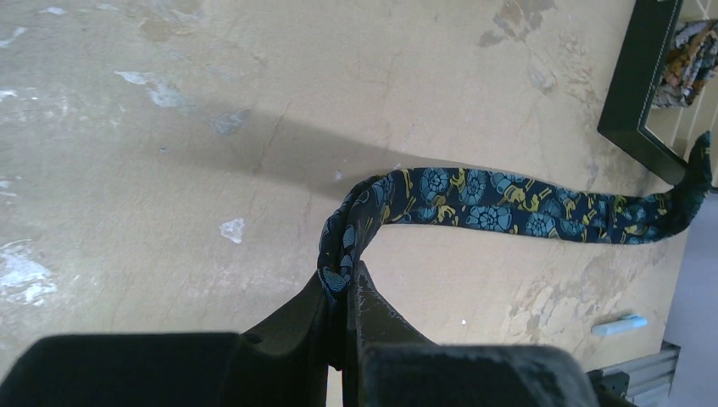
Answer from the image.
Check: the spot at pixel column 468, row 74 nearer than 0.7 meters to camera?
Yes.
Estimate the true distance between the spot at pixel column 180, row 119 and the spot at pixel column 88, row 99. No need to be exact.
I get 0.04 meters.
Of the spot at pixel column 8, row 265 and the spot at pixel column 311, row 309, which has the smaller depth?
the spot at pixel column 311, row 309
